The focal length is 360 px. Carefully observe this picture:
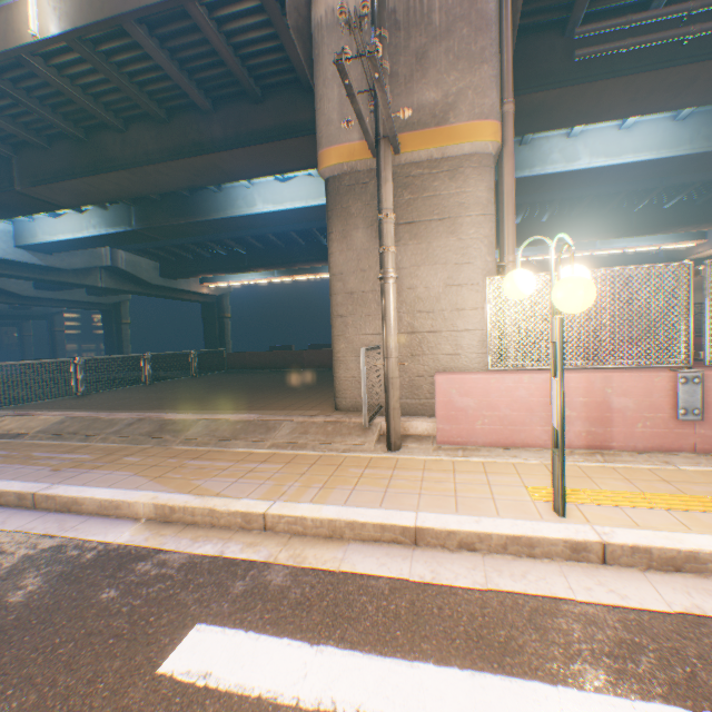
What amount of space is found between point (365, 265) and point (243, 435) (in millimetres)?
3660

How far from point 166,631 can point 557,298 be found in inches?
134

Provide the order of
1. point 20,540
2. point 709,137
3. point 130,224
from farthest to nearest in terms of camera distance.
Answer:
point 130,224
point 709,137
point 20,540

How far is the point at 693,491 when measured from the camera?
336cm

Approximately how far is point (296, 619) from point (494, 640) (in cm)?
121

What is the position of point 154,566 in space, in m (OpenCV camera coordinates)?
(-1.64, 1.71, 2.88)

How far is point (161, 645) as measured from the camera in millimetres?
2121

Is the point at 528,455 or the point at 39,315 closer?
the point at 528,455

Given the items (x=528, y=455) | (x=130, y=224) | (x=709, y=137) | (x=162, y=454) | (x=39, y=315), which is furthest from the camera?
(x=39, y=315)

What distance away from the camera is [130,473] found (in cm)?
445

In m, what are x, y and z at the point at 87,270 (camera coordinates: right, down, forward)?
(-20.29, -6.43, 26.89)

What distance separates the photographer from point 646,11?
8523 mm

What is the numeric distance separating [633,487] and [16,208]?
2271 cm

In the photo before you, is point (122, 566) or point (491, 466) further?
point (491, 466)

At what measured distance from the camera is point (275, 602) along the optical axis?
244cm

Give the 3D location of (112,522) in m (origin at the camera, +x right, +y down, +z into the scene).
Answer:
(-2.47, 1.69, 3.61)

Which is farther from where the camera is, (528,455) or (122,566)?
(528,455)

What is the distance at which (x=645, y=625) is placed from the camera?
212cm

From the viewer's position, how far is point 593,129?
543 inches

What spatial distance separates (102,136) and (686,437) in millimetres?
17910

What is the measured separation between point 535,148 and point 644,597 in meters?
16.5

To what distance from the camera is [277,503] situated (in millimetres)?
3457

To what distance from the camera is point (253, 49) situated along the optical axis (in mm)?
9672
